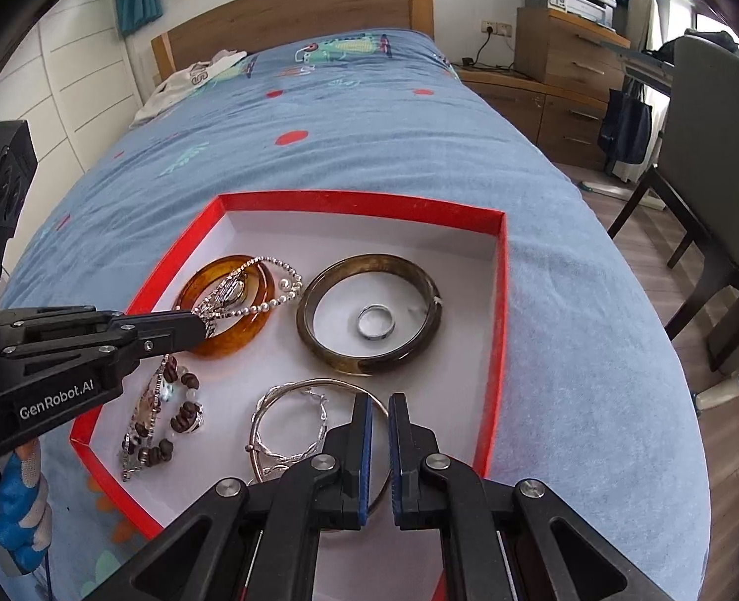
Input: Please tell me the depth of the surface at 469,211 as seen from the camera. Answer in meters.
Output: 0.157 m
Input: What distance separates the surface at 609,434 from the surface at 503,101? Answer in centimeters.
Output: 147.7 cm
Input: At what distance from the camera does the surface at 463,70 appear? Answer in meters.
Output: 1.037 m
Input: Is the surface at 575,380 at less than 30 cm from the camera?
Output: Yes
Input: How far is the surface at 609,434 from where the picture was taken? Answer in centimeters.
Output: 10.5 cm
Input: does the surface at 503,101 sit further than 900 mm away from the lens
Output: Yes
